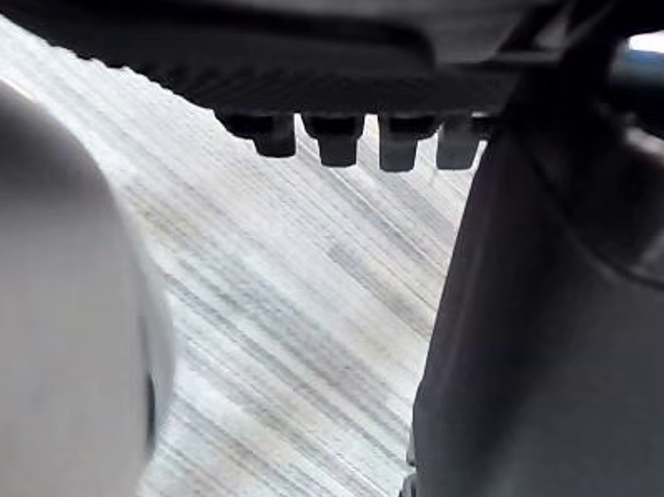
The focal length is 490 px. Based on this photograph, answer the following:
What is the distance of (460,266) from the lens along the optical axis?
0.200 feet

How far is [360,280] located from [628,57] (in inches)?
24.49

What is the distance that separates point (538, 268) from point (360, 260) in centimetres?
61.9

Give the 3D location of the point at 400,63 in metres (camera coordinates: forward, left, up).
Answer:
(0.047, -0.007, 0.018)

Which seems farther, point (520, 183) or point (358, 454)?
point (358, 454)

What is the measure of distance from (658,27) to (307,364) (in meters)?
0.612

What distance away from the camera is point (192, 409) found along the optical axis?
584 millimetres

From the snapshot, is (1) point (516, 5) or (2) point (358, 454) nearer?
(1) point (516, 5)

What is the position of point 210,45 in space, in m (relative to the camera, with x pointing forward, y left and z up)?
(0.050, 0.012, 0.020)

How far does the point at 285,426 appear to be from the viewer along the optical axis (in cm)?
61.0

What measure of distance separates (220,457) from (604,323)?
0.610m

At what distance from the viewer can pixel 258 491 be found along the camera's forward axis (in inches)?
23.31

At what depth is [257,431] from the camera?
60.1cm

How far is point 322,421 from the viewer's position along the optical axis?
0.624m

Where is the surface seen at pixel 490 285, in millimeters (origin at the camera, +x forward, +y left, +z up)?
(51, -17, -4)

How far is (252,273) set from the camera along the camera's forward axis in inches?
24.48

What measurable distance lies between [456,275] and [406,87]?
0.080 feet

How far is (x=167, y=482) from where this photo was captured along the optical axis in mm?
566

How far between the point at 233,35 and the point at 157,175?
59.4 centimetres

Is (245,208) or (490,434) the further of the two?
(245,208)

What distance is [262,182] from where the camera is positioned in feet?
2.099
